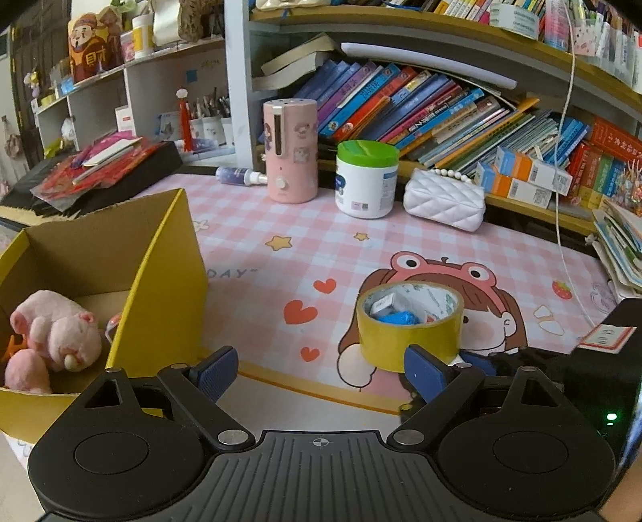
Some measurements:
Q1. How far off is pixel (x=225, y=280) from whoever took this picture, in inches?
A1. 13.3 inches

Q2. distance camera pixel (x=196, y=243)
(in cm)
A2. 28.9 centimetres

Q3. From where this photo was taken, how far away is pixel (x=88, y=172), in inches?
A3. 19.6 inches

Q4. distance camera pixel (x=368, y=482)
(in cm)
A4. 4.6 centimetres

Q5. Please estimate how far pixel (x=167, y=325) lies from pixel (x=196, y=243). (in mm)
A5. 121 millimetres

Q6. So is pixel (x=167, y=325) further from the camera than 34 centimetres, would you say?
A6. no

